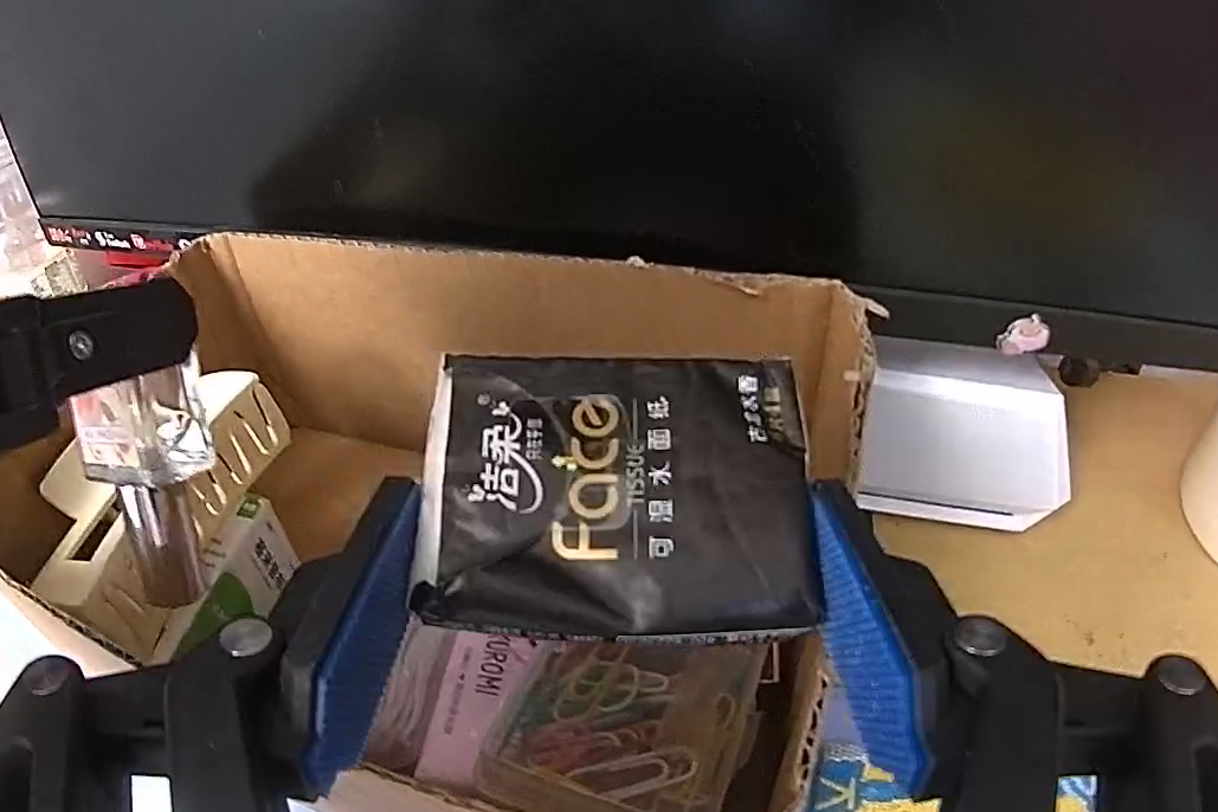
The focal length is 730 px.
Between the box located at 349,327 and the black tissue pack, the object deeper in the scene is the box.
To grasp the black tissue pack, the gripper must open about 2.4 inches.
